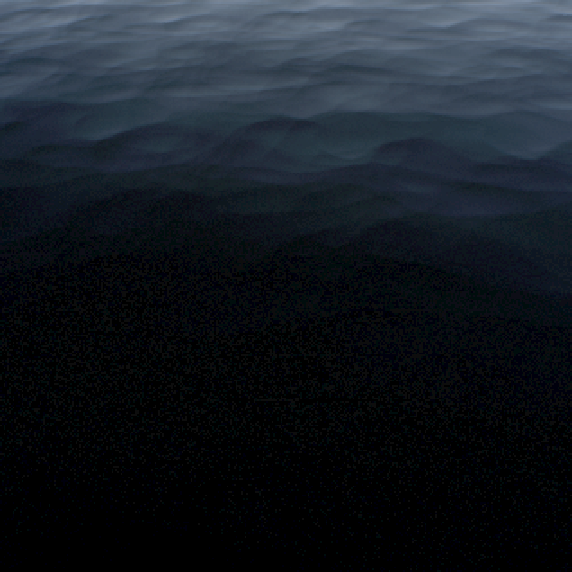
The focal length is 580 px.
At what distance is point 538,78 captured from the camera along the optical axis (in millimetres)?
36482

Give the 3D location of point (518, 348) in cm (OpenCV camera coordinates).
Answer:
(667, 184, 1847)

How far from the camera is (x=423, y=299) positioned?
19.8 meters

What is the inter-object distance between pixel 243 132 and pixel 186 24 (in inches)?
746

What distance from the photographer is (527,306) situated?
20.0 meters

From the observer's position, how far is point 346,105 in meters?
32.1

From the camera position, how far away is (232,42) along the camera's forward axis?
39.6 metres

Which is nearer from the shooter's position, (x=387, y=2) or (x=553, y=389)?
(x=553, y=389)

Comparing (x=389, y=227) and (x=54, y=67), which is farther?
(x=54, y=67)

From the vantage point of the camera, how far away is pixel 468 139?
2958cm

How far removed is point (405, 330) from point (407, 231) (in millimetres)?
5529

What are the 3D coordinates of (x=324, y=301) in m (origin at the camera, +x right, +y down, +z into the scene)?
(1.15, 0.50, 19.31)

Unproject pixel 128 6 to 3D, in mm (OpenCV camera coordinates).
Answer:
(-12909, -22875, 46011)

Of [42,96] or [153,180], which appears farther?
[42,96]

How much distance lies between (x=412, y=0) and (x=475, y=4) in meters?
4.67

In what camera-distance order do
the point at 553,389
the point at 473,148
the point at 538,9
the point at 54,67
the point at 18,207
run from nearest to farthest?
the point at 553,389 → the point at 18,207 → the point at 473,148 → the point at 54,67 → the point at 538,9

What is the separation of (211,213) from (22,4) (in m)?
36.2

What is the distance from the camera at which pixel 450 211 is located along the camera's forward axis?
79.6 ft

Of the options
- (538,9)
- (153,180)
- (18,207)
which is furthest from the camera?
(538,9)

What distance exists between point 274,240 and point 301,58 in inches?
799

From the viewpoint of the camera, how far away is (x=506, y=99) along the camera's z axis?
33.7m

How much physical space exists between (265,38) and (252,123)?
1390 centimetres

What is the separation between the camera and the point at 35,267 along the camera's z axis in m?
19.3
